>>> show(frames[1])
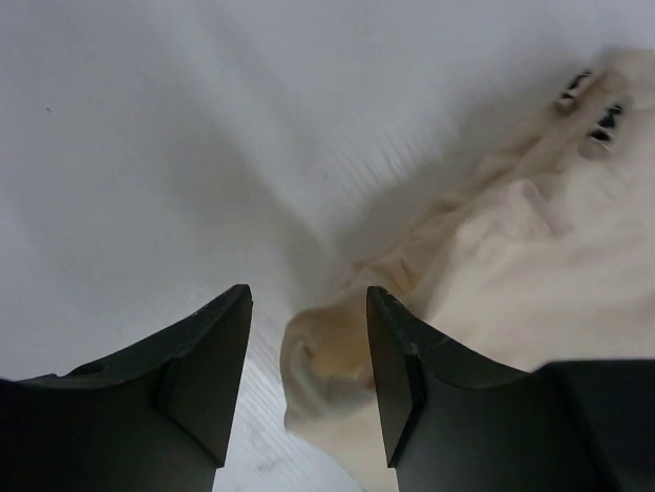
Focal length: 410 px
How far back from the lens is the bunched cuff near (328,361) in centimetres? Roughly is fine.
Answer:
approx. 16 cm
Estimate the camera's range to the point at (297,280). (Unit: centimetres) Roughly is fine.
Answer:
approx. 19 cm
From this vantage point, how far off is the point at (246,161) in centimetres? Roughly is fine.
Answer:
approx. 18 cm
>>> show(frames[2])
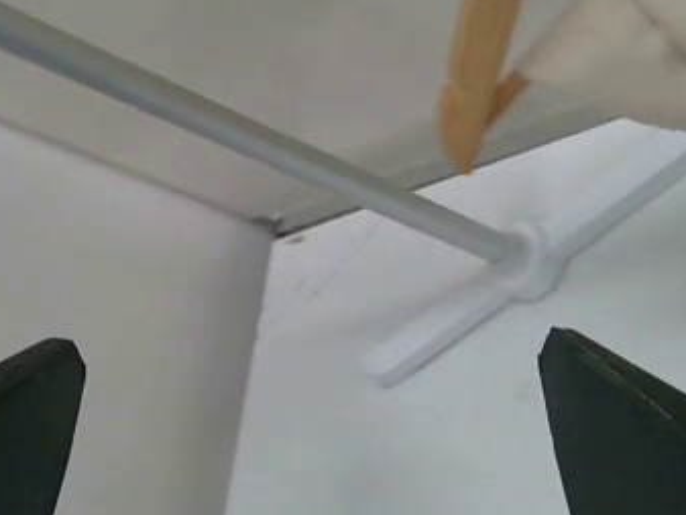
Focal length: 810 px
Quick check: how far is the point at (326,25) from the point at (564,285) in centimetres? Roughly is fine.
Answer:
approx. 27 cm
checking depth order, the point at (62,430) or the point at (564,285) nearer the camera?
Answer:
the point at (62,430)
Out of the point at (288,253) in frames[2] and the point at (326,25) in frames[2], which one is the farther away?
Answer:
the point at (288,253) in frames[2]
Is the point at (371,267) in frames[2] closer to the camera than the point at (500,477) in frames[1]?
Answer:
no
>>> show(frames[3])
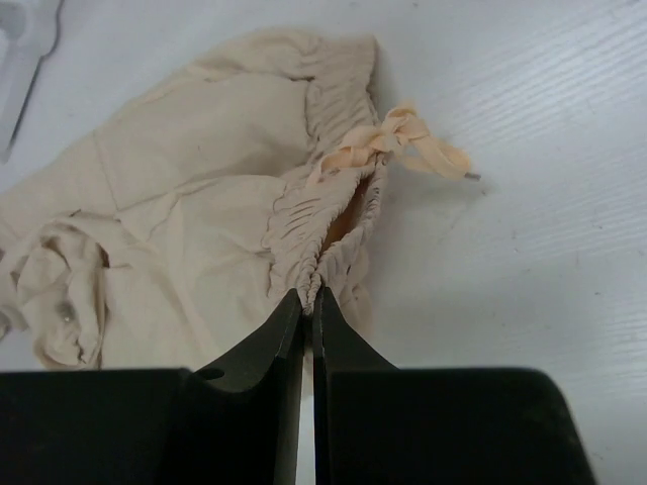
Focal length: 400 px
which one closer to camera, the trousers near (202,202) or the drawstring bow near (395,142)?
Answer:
the drawstring bow
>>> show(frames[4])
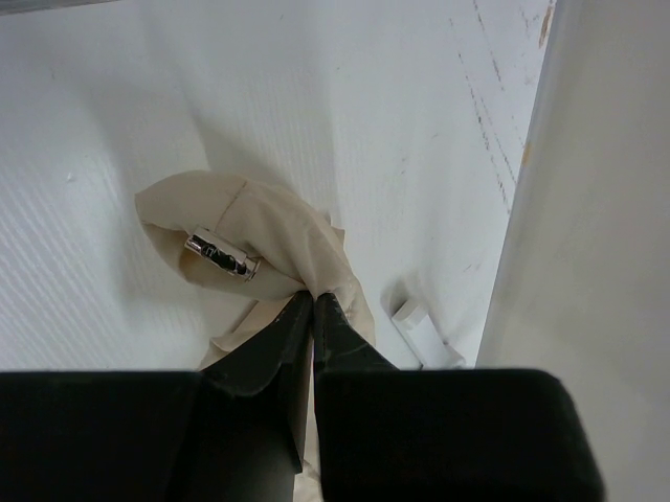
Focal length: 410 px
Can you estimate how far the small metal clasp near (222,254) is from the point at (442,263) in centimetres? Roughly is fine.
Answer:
approx. 31 cm
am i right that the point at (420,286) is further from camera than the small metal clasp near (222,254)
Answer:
yes
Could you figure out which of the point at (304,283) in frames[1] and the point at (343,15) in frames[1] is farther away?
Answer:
the point at (304,283) in frames[1]
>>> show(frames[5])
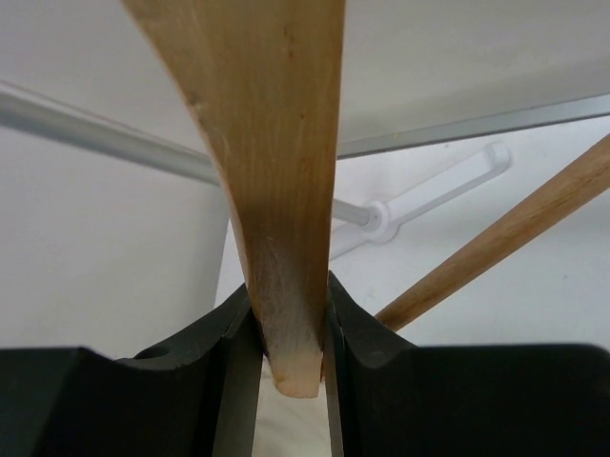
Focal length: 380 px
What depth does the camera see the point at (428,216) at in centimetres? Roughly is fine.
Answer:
approx. 49 cm
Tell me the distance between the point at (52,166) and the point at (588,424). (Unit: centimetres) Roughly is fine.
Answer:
approx. 81 cm
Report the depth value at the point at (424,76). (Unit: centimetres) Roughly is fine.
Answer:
approx. 40 cm
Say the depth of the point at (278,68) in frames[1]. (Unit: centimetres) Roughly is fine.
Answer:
approx. 17 cm
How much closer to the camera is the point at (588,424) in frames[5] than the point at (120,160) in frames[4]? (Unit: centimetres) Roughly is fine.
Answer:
16 cm
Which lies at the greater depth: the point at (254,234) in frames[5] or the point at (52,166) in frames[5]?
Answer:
the point at (52,166) in frames[5]
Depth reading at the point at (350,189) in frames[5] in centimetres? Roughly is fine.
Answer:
approx. 60 cm
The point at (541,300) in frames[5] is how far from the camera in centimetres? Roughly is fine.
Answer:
approx. 38 cm
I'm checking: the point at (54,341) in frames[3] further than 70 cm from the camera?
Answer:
no
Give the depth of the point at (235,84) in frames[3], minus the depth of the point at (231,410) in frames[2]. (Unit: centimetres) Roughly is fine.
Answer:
-64 cm
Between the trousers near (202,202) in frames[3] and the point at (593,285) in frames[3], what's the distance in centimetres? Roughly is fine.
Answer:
approx. 28 cm
